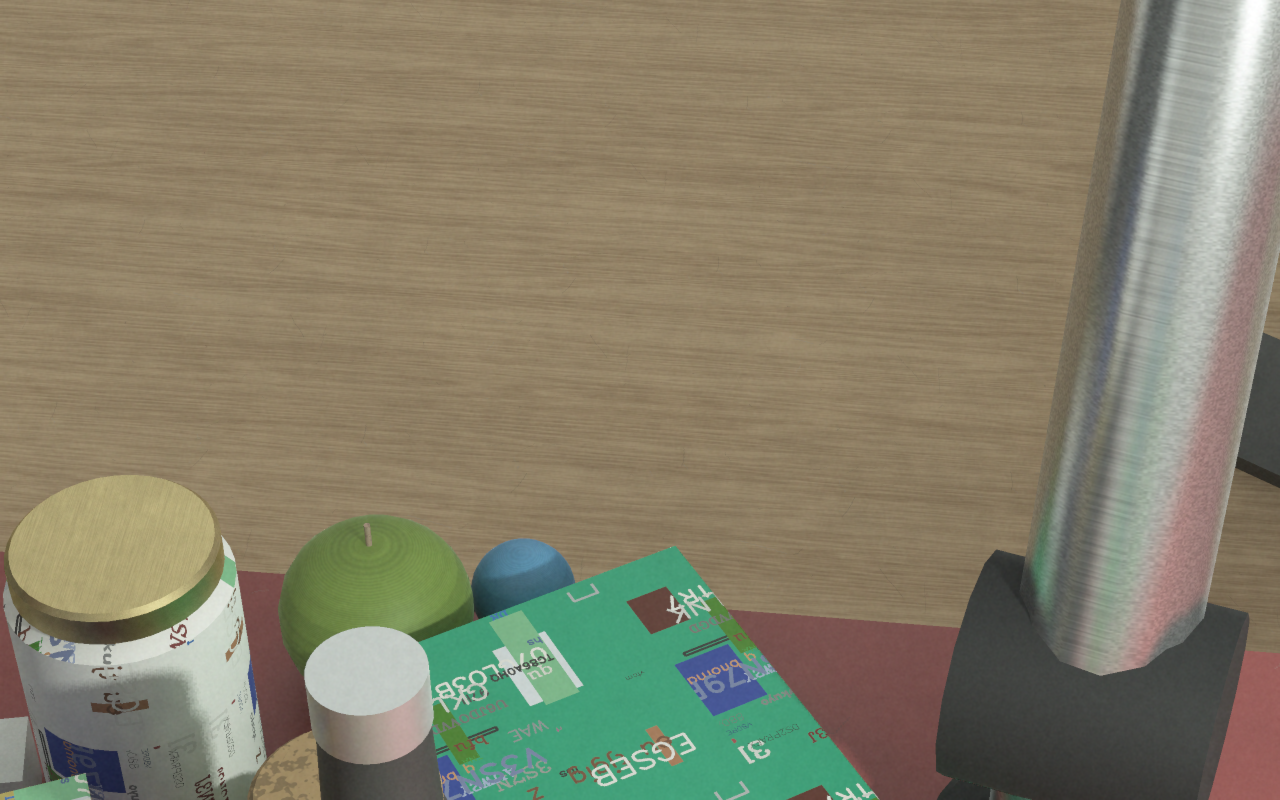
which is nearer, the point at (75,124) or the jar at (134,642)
jar at (134,642)
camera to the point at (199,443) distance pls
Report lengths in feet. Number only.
7.8
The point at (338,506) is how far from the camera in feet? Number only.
7.6
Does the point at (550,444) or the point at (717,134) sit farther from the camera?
point at (717,134)
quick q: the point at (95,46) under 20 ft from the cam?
Yes.
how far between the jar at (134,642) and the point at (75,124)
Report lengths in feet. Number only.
6.6
